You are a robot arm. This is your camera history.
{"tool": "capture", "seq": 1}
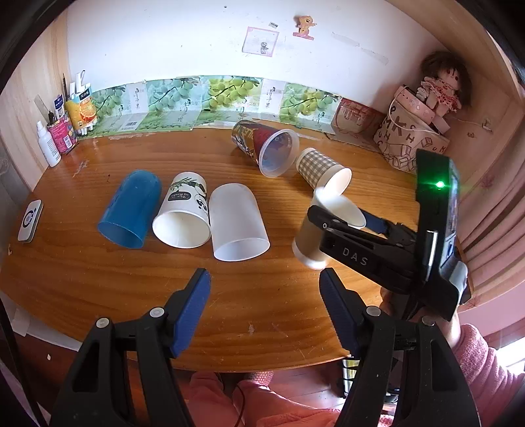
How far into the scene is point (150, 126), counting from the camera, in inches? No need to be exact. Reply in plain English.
Maybe 16 inches.
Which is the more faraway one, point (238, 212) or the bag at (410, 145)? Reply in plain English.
The bag at (410, 145) lies farther out.
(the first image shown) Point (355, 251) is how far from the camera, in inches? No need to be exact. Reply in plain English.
Point (355, 251) sits about 5 inches away.
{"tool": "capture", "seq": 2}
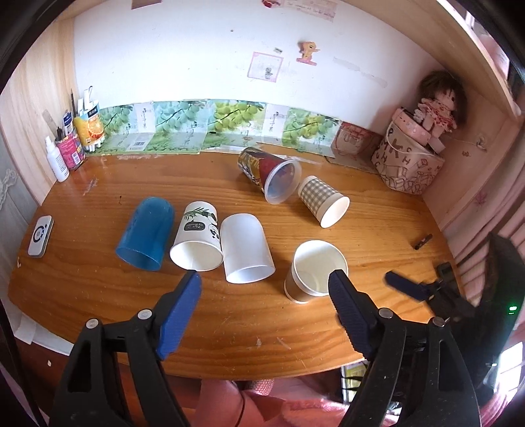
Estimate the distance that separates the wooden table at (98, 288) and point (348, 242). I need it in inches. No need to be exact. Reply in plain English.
It comes to 18 inches.
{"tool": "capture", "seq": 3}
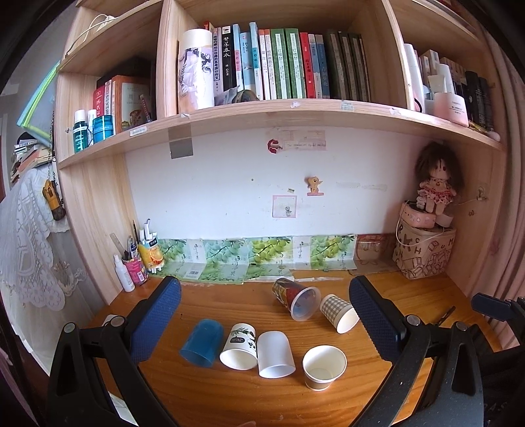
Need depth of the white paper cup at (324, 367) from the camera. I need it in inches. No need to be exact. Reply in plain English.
Depth: 11 inches.
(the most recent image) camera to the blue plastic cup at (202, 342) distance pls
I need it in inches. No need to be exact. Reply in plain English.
Roughly 13 inches from the viewpoint.
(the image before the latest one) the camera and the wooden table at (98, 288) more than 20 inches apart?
no
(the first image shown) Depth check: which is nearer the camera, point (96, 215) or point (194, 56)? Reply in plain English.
Going with point (96, 215).
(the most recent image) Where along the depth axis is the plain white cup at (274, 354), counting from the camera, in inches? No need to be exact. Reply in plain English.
It's about 12 inches away.
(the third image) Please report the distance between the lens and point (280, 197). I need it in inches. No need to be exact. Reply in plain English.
23 inches, roughly.
